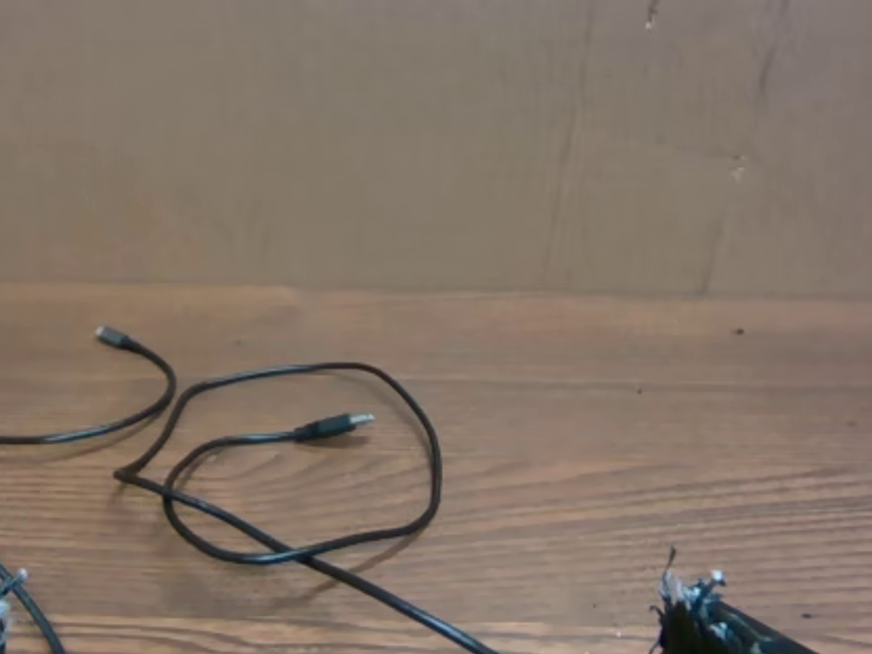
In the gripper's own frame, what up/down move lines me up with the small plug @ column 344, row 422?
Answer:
13.6 centimetres down
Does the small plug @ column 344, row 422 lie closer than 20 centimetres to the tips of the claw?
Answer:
no
